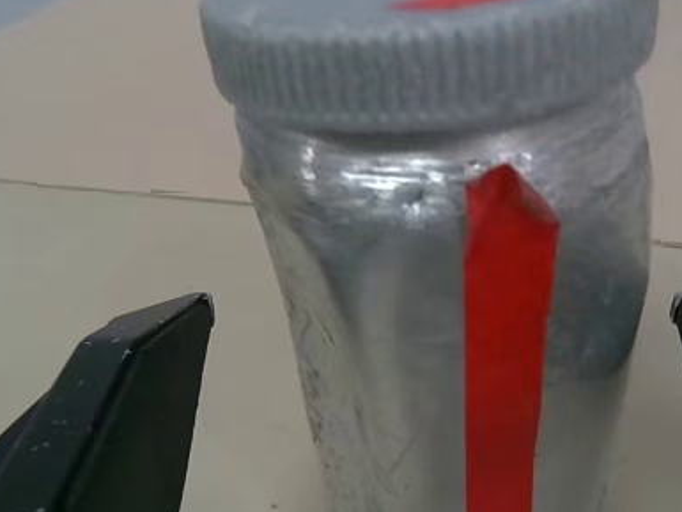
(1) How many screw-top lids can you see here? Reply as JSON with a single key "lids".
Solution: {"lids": 1}
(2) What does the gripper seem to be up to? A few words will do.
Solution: Probably grasping a container
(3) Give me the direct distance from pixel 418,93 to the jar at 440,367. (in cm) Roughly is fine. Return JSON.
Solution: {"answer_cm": 3}
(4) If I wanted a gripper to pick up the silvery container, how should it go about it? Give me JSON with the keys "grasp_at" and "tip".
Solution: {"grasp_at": "opposite sides of the body", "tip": "Close gently and evenly, and keep it upright while lifting."}
